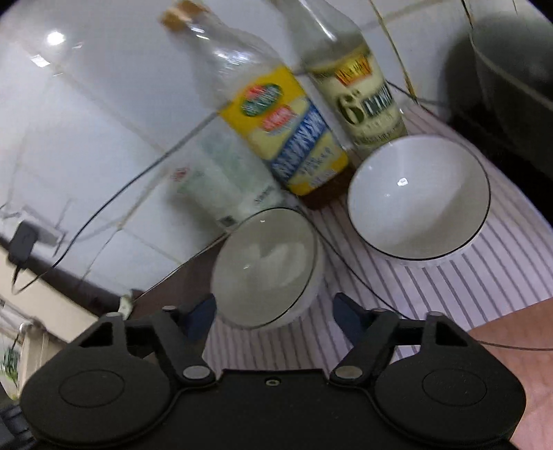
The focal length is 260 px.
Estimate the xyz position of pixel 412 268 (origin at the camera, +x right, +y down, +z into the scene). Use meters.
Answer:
(0.121, 0.025, 0.201)

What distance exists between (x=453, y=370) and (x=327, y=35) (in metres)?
0.245

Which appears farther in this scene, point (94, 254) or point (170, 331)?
point (94, 254)

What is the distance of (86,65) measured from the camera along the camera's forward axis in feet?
0.560

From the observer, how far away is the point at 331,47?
0.576 ft

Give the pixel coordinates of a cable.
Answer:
[361,280]

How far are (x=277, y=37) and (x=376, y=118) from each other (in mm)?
133

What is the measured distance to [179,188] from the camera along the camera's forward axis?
292mm

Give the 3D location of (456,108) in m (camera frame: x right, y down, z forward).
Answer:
(0.284, -0.205, 0.287)

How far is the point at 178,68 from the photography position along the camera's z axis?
8.27 inches

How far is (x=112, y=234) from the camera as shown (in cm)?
34.9

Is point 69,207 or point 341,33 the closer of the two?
point 341,33

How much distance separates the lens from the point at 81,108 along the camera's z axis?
204 mm

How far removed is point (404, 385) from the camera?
48 mm

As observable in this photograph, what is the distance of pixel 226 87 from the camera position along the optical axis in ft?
0.631

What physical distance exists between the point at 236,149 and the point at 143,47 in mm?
162

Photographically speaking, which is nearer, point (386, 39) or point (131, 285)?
point (386, 39)

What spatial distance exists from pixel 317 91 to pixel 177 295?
358mm
